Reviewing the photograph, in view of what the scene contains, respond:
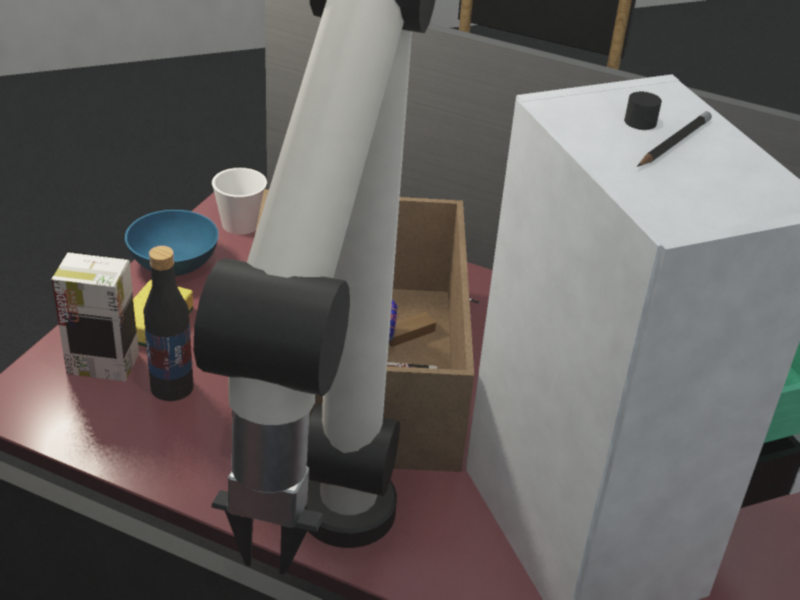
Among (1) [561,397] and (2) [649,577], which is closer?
(1) [561,397]

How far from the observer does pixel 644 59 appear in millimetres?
4193

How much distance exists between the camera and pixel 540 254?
46.82 inches

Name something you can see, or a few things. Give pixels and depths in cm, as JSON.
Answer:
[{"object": "pencil", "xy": [675, 138], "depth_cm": 111.1}, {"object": "block", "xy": [412, 328], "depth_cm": 170.4}]

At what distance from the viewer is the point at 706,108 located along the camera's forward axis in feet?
3.893

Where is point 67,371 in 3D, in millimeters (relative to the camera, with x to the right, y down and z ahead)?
(-469, 101, 1604)

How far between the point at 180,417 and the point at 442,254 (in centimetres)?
48.3

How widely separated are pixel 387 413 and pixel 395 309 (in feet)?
0.801

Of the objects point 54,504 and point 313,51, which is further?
point 54,504

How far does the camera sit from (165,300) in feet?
4.870

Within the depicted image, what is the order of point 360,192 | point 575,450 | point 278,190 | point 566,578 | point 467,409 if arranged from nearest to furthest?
point 278,190
point 360,192
point 575,450
point 566,578
point 467,409

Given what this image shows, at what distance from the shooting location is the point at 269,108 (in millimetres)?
2116

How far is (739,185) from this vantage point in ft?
3.496

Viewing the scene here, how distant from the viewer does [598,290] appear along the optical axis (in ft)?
3.569

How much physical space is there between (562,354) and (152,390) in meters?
0.653

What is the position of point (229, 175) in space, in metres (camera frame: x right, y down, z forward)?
(-0.287, -0.210, 1.914)

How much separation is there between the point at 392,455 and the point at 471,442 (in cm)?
14.5

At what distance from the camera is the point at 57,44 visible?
3.795m
